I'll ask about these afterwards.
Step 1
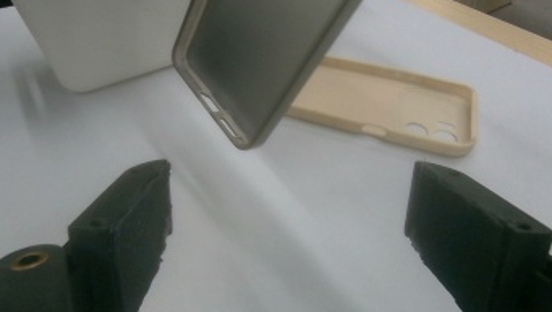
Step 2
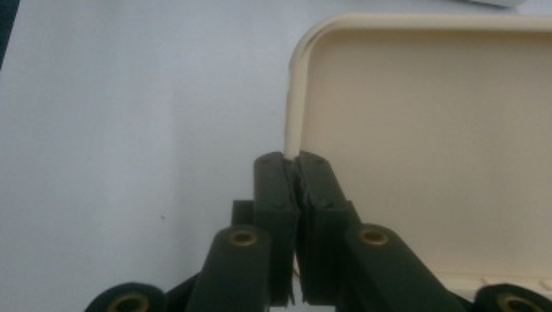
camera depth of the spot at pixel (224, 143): 18.6 centimeters
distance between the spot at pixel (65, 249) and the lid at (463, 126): 16.7 centimeters
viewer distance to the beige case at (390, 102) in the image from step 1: 29.7 centimeters
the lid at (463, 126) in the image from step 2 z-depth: 13.1 centimeters
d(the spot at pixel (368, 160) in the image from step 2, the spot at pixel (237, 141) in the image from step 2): 7.8 centimeters
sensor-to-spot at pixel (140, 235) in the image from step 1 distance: 7.5 centimeters
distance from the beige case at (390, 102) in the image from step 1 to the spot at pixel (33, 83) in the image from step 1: 31.1 centimeters
